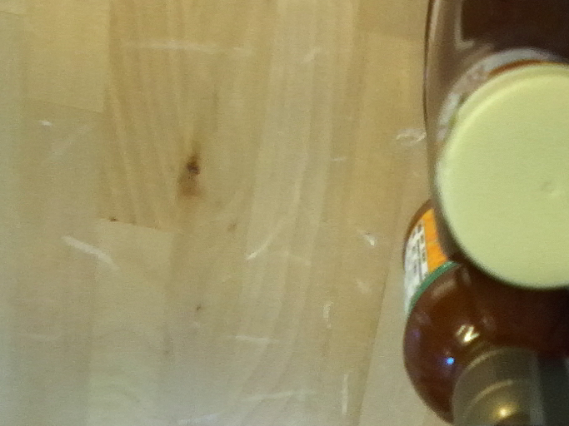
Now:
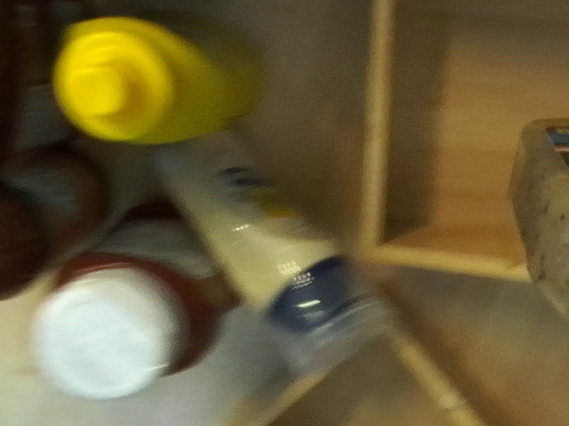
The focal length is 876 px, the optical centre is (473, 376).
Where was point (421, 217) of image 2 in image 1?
out of view
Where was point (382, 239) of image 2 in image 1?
out of view
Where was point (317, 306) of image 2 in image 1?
out of view
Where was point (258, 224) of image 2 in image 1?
out of view
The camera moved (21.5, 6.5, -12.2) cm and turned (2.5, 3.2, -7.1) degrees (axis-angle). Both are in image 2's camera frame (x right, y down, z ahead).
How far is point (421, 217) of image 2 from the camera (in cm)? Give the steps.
Same point in image 1: out of view, so can't triangulate
Depth by eye ≈ 48.9 cm
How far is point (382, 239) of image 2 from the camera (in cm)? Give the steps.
Same point in image 1: out of view, so can't triangulate
Depth by eye ≈ 44.0 cm
